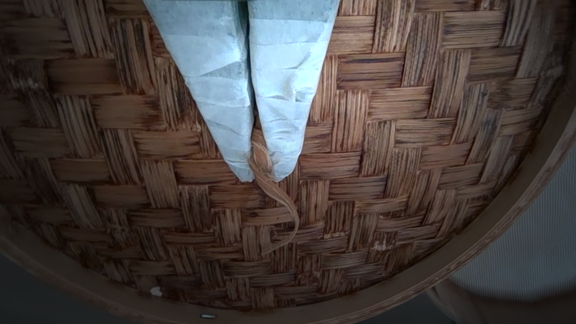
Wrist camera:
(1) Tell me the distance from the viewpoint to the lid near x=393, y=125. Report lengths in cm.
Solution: About 14.3cm
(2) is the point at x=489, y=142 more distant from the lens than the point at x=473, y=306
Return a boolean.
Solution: False
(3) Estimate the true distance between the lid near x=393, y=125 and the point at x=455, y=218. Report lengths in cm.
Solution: About 6.6cm
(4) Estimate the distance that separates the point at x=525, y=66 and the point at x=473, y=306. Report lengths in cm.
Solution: About 29.5cm
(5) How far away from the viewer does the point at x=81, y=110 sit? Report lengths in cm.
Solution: About 12.7cm
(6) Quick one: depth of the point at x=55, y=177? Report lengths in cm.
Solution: About 14.2cm
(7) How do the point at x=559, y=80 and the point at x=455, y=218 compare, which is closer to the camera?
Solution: The point at x=559, y=80
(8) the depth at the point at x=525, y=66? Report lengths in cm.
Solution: About 13.4cm
